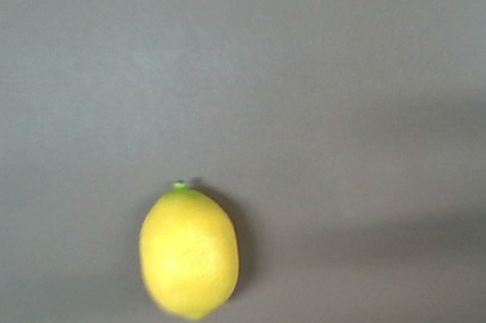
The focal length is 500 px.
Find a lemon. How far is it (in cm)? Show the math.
Location: (189, 252)
Edge pixels: (148, 215), (229, 296)
Span in the image = √((229 − 148)² + (296 − 215)²) = 115 px
Actual span ≈ 7.6 cm
Depth = focal length × actual span / span in the image = 500 × 7.6 / 115 = 33.0 cm
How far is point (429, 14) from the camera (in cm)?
35.0
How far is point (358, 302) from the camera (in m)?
0.398
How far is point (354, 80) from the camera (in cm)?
36.1
